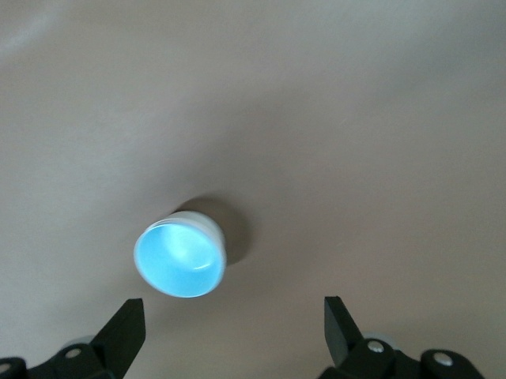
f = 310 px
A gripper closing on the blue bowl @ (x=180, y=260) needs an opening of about 11.2 cm.
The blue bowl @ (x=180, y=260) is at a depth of 42.1 cm.
